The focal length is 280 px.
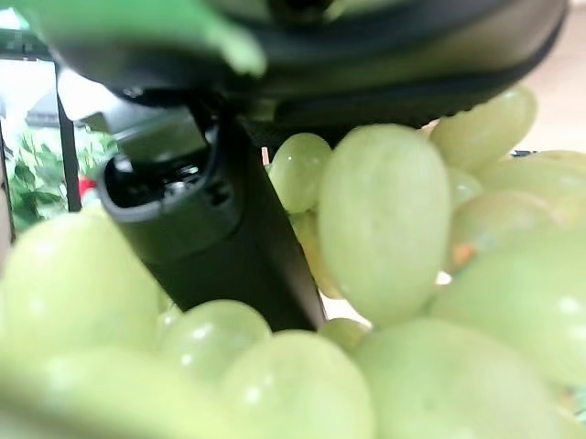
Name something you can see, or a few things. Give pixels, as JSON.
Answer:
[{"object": "grapes", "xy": [384, 220]}]

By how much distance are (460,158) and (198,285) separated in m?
0.079

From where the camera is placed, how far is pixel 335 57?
45 mm

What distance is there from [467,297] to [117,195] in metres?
0.075

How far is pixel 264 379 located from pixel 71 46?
0.063 metres

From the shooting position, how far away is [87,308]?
56 millimetres

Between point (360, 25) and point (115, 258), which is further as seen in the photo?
point (115, 258)

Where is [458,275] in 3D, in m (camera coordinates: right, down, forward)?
(0.037, 0.011, 0.061)

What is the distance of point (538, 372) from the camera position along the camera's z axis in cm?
4.9

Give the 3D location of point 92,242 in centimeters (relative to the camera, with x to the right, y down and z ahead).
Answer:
(-4.3, 0.3, 6.0)

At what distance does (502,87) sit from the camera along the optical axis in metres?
0.053

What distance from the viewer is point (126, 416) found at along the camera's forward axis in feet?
0.156

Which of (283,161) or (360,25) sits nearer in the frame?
(360,25)

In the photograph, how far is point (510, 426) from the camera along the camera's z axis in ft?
0.145

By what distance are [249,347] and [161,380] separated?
0.017 m

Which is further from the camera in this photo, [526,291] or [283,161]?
[283,161]

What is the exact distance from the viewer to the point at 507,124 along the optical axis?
0.245 feet

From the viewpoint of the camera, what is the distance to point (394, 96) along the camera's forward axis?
0.174 feet
